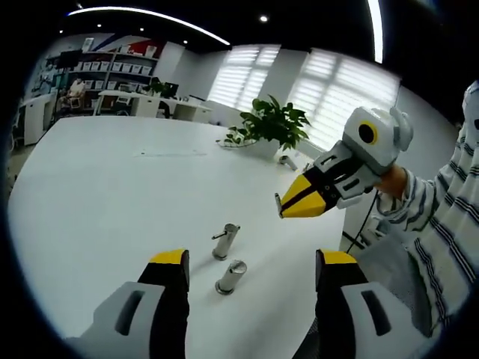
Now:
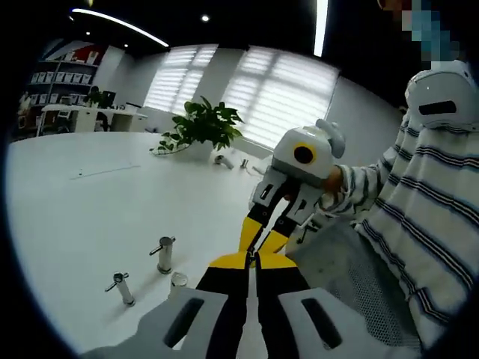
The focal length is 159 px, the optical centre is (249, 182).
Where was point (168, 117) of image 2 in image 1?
[233, 113]
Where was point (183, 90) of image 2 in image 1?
[248, 87]
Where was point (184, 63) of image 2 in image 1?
[247, 62]
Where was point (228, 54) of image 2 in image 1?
[292, 56]
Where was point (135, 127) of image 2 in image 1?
[199, 119]
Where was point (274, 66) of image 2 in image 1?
[338, 70]
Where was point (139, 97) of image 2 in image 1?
[203, 91]
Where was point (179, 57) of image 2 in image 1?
[242, 55]
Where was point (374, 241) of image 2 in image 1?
[422, 263]
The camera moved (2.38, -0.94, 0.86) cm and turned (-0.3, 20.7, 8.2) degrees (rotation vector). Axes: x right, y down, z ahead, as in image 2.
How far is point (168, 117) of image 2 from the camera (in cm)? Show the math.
In image 1: (233, 113)
Lens distortion: too large to triangulate
Depth by eye ~ 282.6 cm
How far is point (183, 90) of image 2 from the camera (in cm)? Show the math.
In image 1: (248, 87)
Lens distortion: too large to triangulate
Depth by eye ~ 271.0 cm
